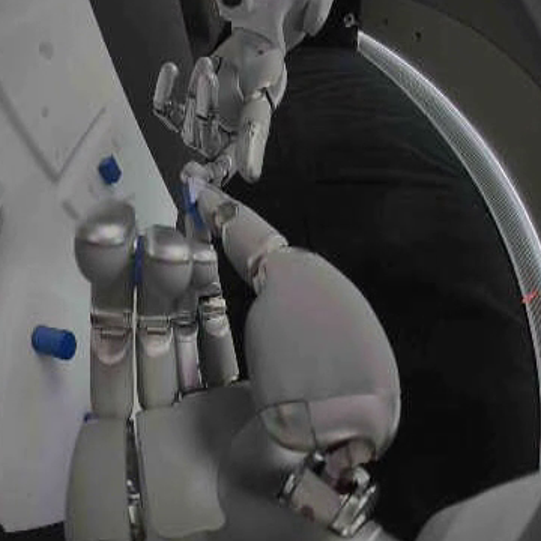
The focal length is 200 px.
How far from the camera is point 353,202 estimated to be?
0.880 m

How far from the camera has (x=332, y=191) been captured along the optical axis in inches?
35.50

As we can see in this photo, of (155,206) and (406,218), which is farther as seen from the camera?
(406,218)

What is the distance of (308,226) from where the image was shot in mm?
831

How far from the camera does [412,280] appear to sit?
72.9 centimetres

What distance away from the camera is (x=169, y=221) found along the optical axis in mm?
326

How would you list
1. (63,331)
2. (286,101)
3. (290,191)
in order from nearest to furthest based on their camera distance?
(63,331)
(290,191)
(286,101)

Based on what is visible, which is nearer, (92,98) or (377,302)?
(92,98)

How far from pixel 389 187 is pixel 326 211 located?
1.298ft

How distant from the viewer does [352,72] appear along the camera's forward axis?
1.475 meters

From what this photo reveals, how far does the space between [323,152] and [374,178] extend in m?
0.287

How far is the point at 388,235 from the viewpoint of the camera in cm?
81.2

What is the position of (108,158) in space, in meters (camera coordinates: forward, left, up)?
(0.152, 0.163, 0.094)

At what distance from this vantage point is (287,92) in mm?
1258

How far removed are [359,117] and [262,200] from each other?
90.5cm

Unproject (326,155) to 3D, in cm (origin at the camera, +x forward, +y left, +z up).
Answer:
(99.6, -30.9, 48.0)

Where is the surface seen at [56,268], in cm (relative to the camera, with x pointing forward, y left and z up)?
(10.5, 17.3, 0.0)

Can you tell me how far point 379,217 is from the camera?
84.8 centimetres

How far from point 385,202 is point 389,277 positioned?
32.2 centimetres

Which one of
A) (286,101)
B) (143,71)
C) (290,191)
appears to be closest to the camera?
(143,71)

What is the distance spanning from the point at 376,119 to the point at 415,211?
0.658 meters

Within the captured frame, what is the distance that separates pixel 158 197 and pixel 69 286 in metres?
0.204

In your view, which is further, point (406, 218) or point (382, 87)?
point (382, 87)
